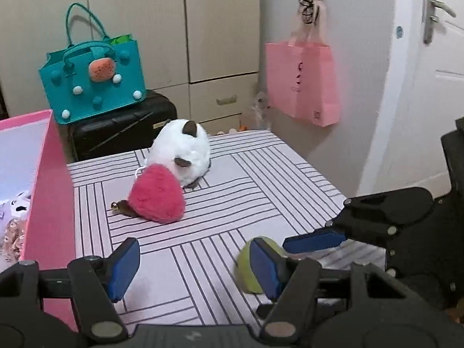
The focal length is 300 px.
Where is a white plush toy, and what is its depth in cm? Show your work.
Position in the image: (180, 147)
Edges: (158, 135), (209, 167)
Size in the image = sqrt((209 - 158)**2 + (167 - 135)**2) = 60 px
Actual size ~ 7.1 cm
Depth = focal length * actual size / size in the image = 300 * 7.1 / 60 = 35.5 cm
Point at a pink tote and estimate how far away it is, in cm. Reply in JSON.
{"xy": [299, 65], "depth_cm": 91.9}
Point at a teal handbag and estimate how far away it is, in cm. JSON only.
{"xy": [88, 79], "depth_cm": 79.6}
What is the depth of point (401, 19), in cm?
56.7
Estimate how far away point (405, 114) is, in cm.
75.9
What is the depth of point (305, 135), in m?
1.093
